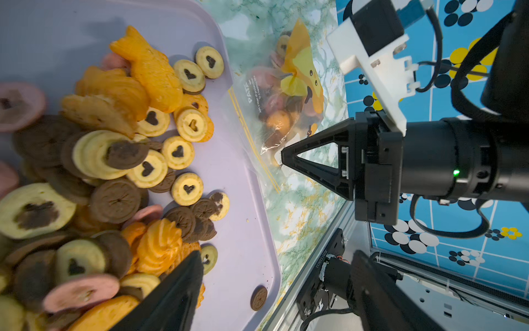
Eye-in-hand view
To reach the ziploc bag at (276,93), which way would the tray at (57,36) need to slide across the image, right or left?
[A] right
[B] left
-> [A]
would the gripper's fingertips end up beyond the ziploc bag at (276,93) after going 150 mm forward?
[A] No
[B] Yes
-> [A]
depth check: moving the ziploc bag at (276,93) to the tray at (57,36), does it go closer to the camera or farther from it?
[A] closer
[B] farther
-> [A]
